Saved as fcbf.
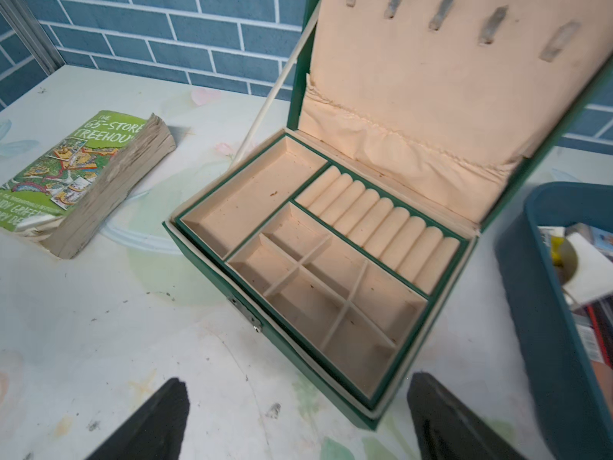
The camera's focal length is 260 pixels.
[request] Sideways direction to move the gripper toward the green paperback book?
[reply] left
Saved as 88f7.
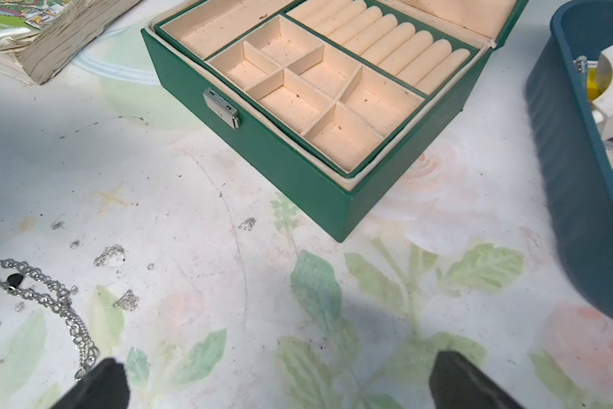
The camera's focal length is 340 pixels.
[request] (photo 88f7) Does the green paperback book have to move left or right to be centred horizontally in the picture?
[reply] right
